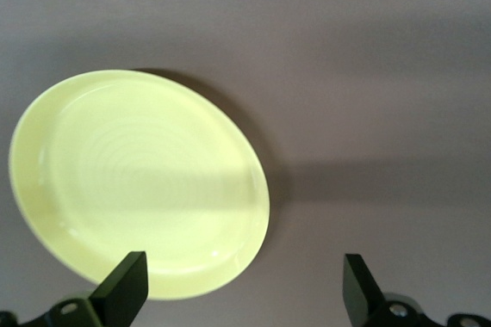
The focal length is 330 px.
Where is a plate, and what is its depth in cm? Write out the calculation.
Pixel: (140, 182)
Endpoints: (9, 147), (268, 219)
Size in pixels = √((268 − 9)² + (219 − 147)²) = 269 px
Real size ≈ 18.5 cm
Depth = focal length × real size ÷ size in pixels = 330 × 18.5 ÷ 269 = 22.7 cm
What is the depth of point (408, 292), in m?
0.264
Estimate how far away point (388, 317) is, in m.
0.101
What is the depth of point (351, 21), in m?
0.193
